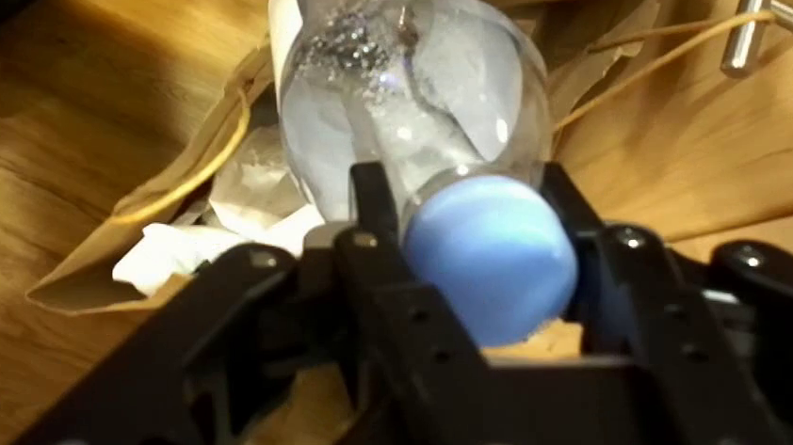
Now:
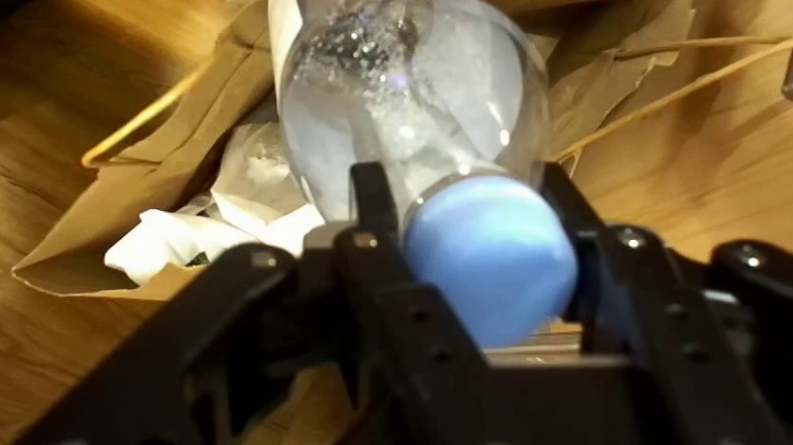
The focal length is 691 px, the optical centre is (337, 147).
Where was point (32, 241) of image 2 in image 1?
[41, 233]
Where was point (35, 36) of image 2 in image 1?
[38, 35]
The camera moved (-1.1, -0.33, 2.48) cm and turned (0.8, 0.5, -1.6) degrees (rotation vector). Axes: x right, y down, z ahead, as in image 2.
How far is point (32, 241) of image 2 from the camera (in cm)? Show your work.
In image 1: (41, 233)
Lens distortion: small
Without the rotation = (41, 233) rotated by (-0.8, -0.5, 1.6) degrees = (31, 235)
Disparity in y = 235 - 241 = -6 px, too small to triangulate
Depth by eye ≈ 79.5 cm
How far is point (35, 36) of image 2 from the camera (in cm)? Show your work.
In image 1: (38, 35)
Lens distortion: small
Without the rotation = (38, 35) rotated by (-0.8, -0.5, 1.6) degrees = (35, 36)
Disparity in x = 35 - 35 = 0 px, too small to triangulate
Depth by eye ≈ 86.6 cm
